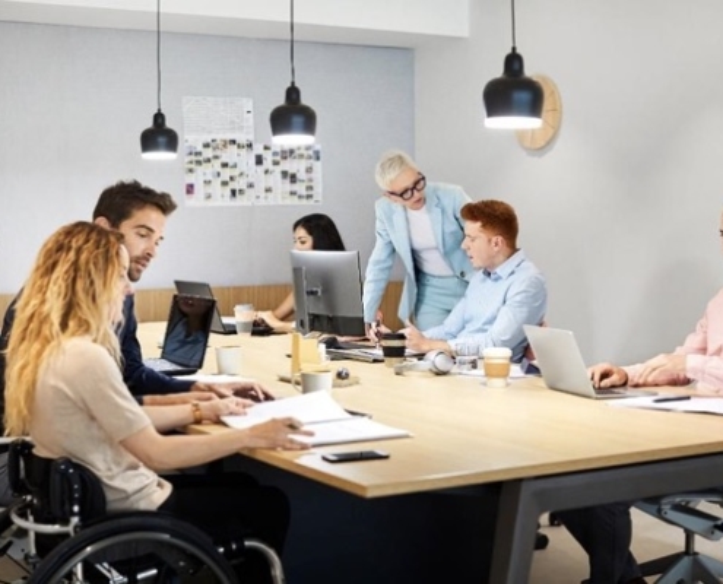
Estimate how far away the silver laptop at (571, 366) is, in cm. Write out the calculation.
Edge pixels: (524, 326), (655, 393)
Actual size parallel to the image plane: about 42.5 cm
Apparent size = sqrt((655 - 524)^2 + (393 - 326)^2) = 147 px
Focal length: about 1180 px
Depth = focal length * actual size / apparent size = 1180 * 42.5 / 147 = 341.2 cm
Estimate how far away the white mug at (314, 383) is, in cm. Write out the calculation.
Edge pixels: (300, 382), (332, 382)
Actual size parallel to the image plane: about 9.5 cm
Apparent size = 332 - 300 = 32 px
Depth = focal length * actual size / apparent size = 1180 * 9.5 / 32 = 350.3 cm
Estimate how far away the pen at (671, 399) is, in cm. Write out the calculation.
Edge pixels: (651, 400), (691, 397)
Actual size parallel to the image plane: about 11.0 cm
Apparent size = sqrt((691 - 651)^2 + (400 - 397)^2) = 40 px
Depth = focal length * actual size / apparent size = 1180 * 11.0 / 40 = 324.5 cm
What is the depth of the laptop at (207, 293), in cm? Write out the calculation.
Edge pixels: (182, 280), (233, 334)
Actual size parallel to the image plane: about 37.3 cm
Apparent size = sqrt((233 - 182)^2 + (334 - 280)^2) = 74 px
Depth = focal length * actual size / apparent size = 1180 * 37.3 / 74 = 594.8 cm
